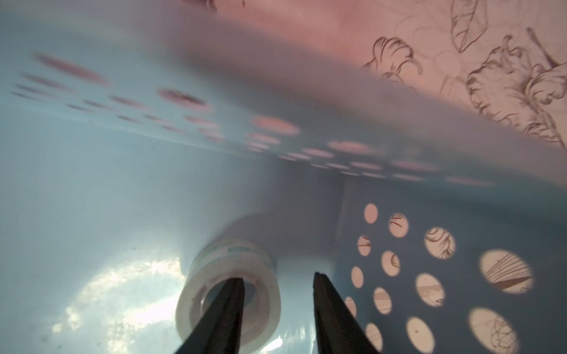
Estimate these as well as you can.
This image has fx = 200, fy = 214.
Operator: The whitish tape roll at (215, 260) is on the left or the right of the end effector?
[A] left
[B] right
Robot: [A] left
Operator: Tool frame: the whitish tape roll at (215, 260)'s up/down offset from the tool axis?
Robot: Up 2 cm
